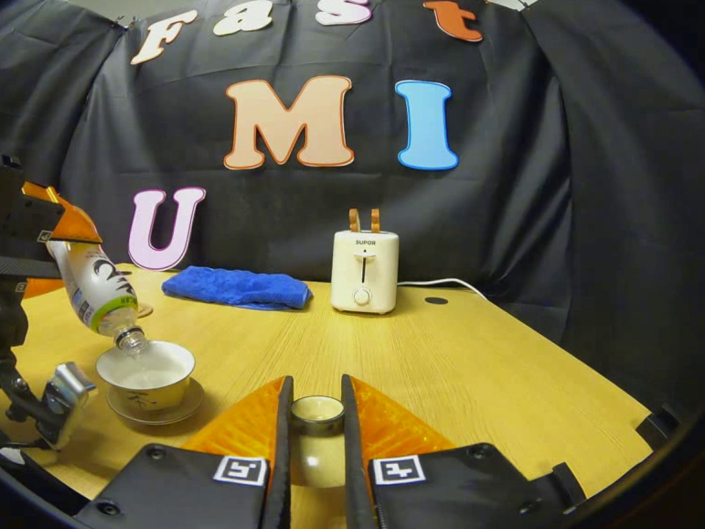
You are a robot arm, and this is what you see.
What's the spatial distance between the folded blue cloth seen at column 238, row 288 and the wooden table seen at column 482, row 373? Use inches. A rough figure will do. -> About 21 inches, straight-line.
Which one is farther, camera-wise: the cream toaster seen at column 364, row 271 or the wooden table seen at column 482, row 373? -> the cream toaster
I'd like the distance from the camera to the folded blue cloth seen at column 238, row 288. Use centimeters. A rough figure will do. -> 62 centimeters from the camera.
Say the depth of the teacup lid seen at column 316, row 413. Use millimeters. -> About 121 millimeters.
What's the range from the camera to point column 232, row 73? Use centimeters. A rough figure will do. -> The depth is 71 centimeters.
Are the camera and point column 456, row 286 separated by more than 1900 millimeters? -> nope
